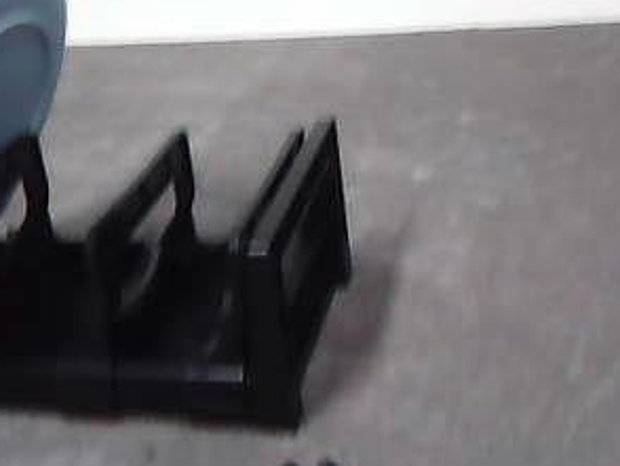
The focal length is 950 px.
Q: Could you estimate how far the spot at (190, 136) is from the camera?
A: Estimated at 62.9cm.
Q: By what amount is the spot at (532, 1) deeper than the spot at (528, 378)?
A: My estimate is 40.8cm.
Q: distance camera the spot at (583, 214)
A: Its depth is about 47.2cm.
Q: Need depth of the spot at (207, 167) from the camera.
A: Maybe 57.9cm.
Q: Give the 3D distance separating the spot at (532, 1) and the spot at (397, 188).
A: Straight line: 31.8cm.
